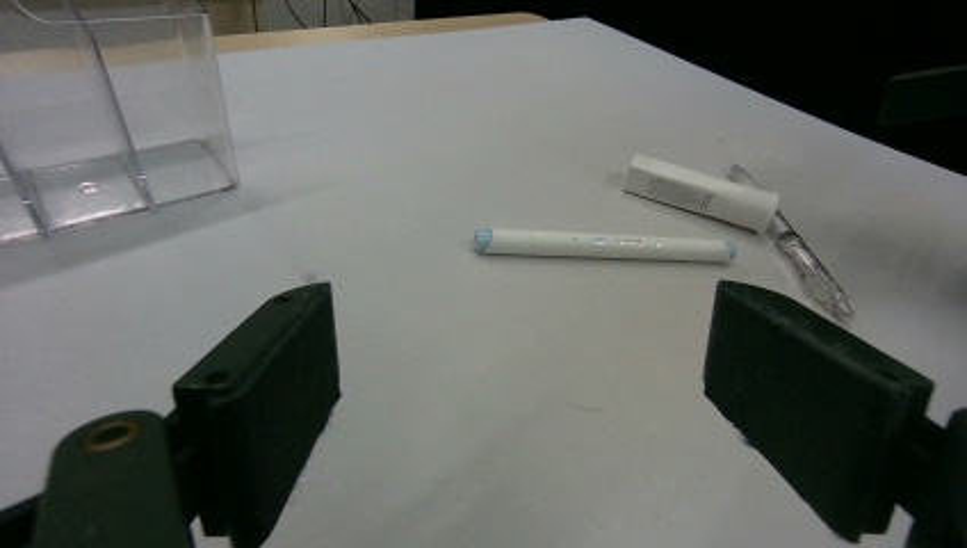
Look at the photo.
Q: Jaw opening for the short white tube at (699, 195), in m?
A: 0.023 metres
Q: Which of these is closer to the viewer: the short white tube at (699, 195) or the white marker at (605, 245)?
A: the white marker
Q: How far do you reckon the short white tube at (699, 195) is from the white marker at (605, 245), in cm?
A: 8.8 centimetres
